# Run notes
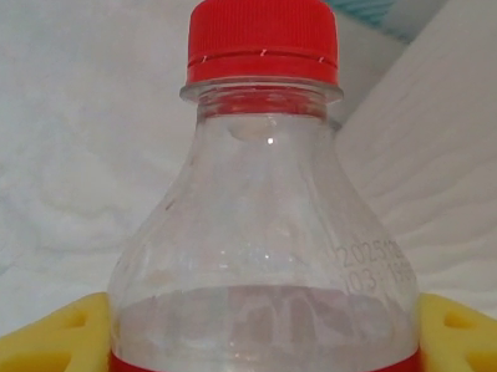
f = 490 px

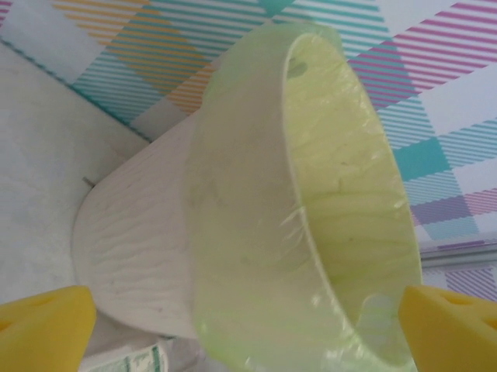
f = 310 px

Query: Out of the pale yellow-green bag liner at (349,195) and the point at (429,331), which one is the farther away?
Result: The more distant is the pale yellow-green bag liner at (349,195).
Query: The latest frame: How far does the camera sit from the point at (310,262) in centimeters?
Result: Roughly 14.3 cm from the viewpoint.
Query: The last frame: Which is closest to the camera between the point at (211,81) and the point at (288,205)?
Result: The point at (288,205) sits closer.
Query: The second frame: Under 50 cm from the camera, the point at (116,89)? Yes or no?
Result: yes
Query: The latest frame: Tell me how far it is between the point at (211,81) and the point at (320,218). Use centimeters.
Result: 23.7 cm
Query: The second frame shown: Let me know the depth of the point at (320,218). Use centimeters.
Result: 39.4 cm, roughly.
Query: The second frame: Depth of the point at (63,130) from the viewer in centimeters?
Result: The point at (63,130) sits about 36.8 cm away.
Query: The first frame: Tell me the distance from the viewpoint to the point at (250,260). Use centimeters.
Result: Roughly 7.1 cm from the viewpoint.
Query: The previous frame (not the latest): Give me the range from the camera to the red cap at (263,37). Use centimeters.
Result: It's roughly 8.0 cm from the lens.
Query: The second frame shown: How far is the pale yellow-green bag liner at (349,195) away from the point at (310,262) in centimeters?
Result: 25.8 cm
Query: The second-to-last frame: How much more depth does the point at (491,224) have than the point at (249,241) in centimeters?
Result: by 9.9 cm
